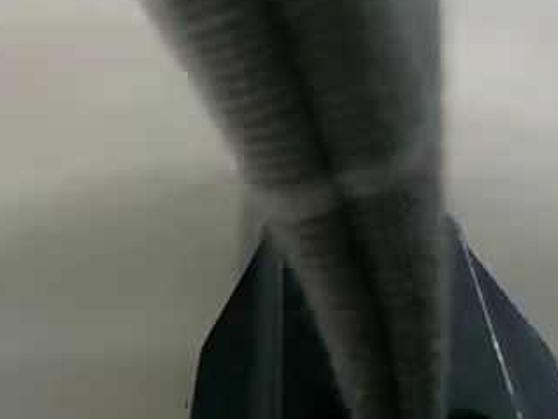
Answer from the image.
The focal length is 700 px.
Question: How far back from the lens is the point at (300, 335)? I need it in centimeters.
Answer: approximately 6.7 cm

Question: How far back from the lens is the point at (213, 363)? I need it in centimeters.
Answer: approximately 6.9 cm

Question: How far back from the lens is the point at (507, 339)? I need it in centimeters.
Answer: approximately 6.8 cm

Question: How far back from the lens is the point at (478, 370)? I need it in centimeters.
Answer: approximately 6.4 cm

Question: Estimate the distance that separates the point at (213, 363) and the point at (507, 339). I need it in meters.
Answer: approximately 0.029 m

